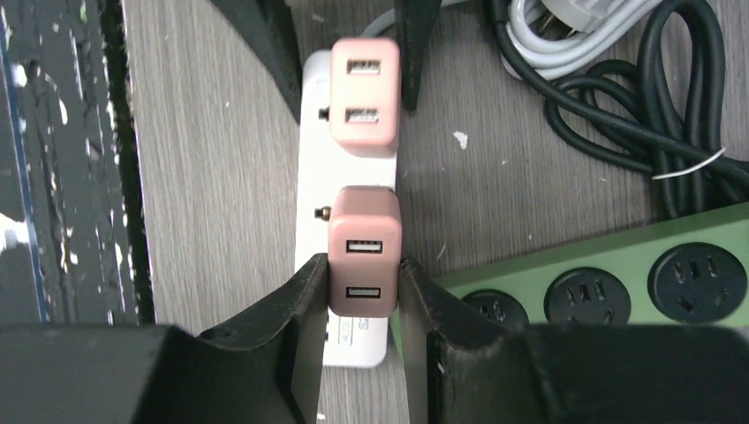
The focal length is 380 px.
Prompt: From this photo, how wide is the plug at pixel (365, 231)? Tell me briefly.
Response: Roughly 2.5 centimetres.

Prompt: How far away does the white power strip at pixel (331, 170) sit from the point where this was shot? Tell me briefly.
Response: I'd estimate 18.7 centimetres.

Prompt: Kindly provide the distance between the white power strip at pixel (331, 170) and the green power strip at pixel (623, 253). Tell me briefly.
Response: Around 13.9 centimetres.

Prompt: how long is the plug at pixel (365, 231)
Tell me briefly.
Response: I make the plug at pixel (365, 231) about 4.8 centimetres.

